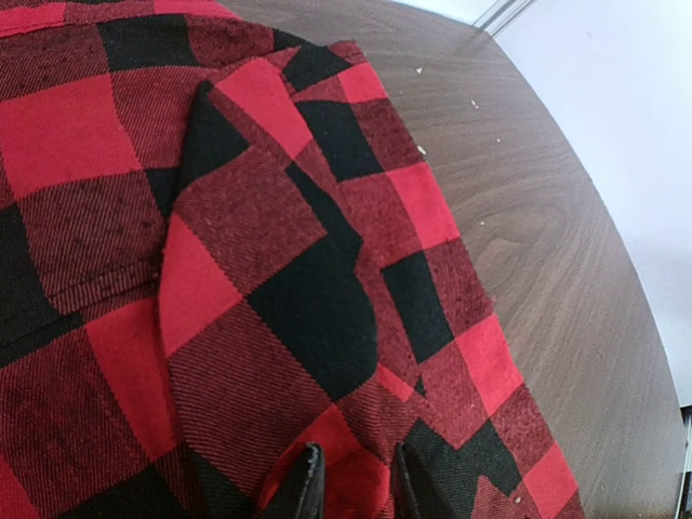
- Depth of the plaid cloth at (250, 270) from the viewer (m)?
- 0.096 m.
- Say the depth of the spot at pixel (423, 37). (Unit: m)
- 0.268 m.
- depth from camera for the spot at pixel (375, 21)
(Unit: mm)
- 234 mm.
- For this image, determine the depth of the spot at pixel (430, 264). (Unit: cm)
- 14.6 cm.
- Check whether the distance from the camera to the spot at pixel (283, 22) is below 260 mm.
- Yes.
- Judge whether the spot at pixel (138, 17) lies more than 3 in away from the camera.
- Yes.
